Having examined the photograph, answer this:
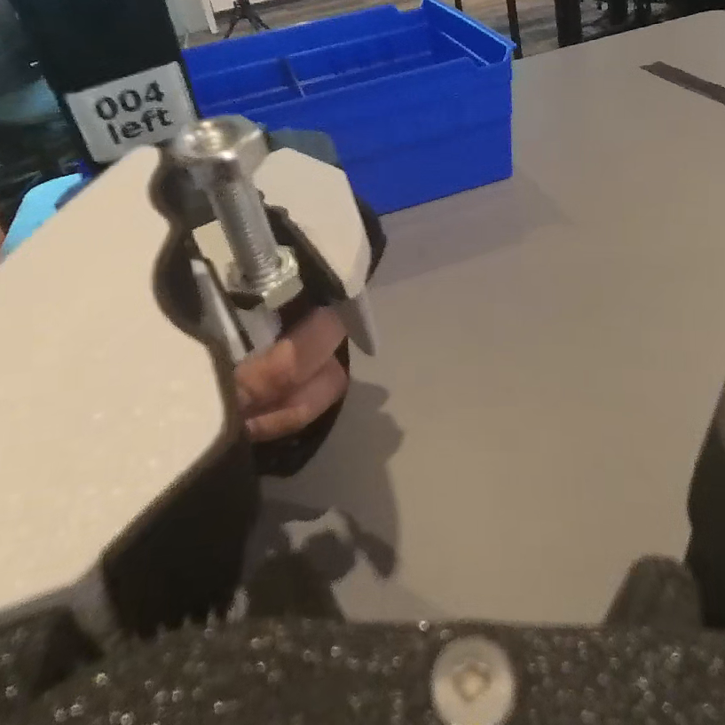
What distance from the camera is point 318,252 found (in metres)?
0.168

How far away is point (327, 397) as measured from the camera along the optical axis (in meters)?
0.277

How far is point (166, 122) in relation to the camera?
272mm

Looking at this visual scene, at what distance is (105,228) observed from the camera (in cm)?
10.3

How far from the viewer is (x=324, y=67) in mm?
611

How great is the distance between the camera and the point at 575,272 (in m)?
0.406

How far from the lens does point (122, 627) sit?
73 millimetres

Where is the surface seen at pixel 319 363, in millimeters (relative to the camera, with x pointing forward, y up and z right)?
(262, 5, -14)

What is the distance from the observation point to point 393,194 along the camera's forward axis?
0.496m

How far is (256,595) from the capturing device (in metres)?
0.302

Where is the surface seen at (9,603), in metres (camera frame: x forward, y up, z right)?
(0.068, -0.017, -0.027)
